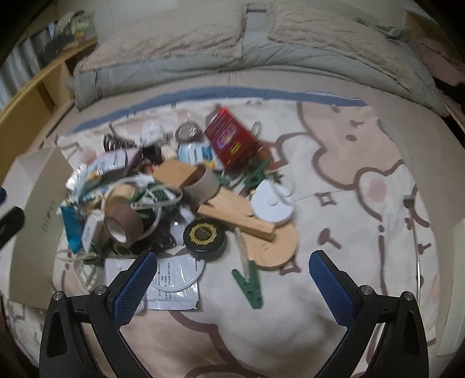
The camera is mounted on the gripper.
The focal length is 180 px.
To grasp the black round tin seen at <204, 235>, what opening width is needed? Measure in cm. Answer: approx. 4.3 cm
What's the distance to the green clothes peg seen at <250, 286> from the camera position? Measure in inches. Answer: approx. 6.5 in
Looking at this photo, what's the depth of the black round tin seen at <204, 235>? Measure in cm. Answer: approx. 17.9 cm
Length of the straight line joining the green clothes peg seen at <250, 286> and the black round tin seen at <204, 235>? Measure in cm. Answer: approx. 7.0 cm
